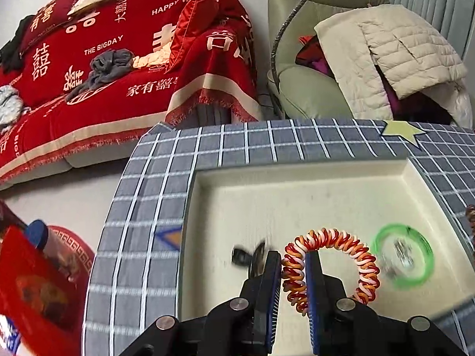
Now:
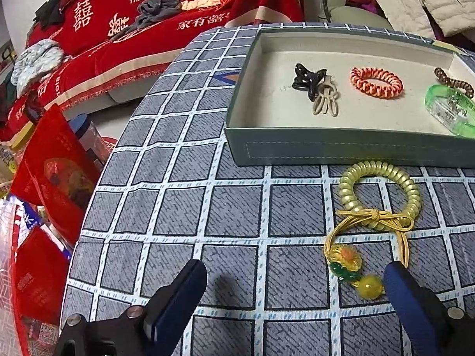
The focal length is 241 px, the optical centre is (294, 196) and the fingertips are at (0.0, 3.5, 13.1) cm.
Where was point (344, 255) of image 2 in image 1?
out of view
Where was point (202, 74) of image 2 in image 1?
[143, 228]
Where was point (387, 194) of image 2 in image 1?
out of view
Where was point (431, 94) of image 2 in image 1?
[379, 241]
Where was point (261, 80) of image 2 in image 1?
[202, 245]
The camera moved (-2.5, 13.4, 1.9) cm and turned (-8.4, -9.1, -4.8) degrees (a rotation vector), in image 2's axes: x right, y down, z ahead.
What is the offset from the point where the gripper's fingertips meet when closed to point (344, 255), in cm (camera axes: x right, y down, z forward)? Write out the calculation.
In image 1: out of view, so can't triangulate
Depth by eye ≈ 12.4 cm
Right of the camera = (x − centre x) × depth ÷ focal length = (344 − 294) × 12.4 ÷ 241 = 2.6 cm
Down from the camera = (y − centre y) × depth ÷ focal length = (255 − 196) × 12.4 ÷ 241 = 3.0 cm
Offset = (right, down, depth) − fingertips = (2.6, 3.0, 12.4) − (0.0, 3.5, 13.1) = (2.6, -0.5, -0.7) cm
Would closing now pinch that exact spot? maybe
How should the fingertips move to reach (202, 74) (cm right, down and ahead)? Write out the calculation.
In image 1: (143, 228)
Lens distortion: too large to triangulate
Depth by eye ≈ 25.0 cm
Right of the camera ≈ -11.2 cm
Down from the camera ≈ -14.8 cm
Offset = (right, down, depth) − fingertips = (-11.2, -14.8, 25.0) − (0.0, 3.5, 13.1) = (-11.2, -18.3, 11.9) cm
Would closing now pinch that exact spot? no
